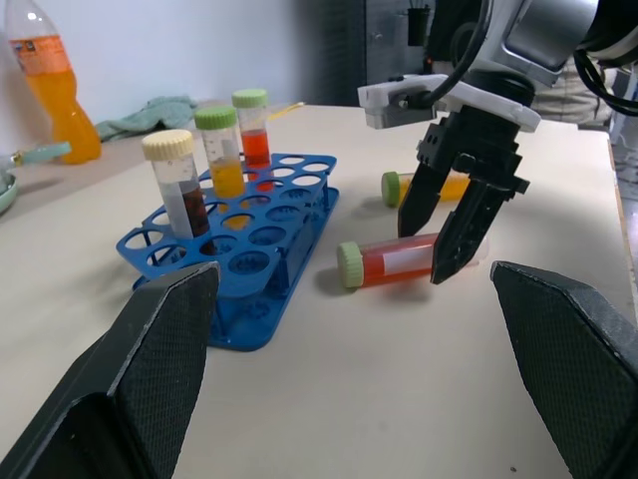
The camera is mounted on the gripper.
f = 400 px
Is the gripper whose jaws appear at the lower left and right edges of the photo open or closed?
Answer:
It is open.
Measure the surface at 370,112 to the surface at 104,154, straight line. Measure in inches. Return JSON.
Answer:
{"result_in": 22.4}
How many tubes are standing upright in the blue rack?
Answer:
Three tubes are standing in the rack.
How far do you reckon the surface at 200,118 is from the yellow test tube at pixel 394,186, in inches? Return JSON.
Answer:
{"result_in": 8.0}
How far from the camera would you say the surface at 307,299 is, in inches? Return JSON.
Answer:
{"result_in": 11.7}
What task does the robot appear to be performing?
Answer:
The robot appears to be picking up capped tubes from the table, probably to place them in the rack.
